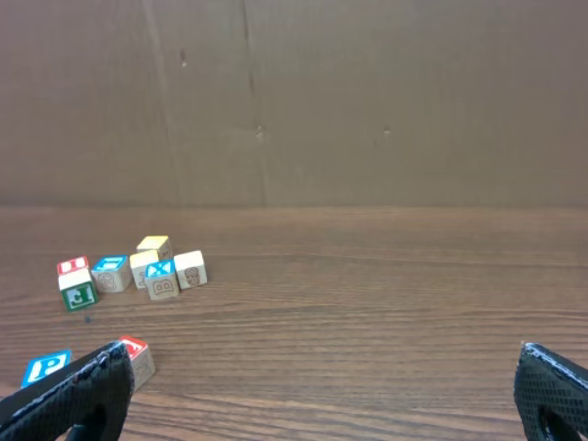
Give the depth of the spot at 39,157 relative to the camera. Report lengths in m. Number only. 0.706
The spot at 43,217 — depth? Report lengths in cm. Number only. 68.6
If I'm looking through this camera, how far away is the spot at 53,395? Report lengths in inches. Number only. 2.8
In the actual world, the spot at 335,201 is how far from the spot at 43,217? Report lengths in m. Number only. 0.485
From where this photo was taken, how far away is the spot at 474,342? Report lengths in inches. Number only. 13.4
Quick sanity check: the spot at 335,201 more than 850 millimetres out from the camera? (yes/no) No
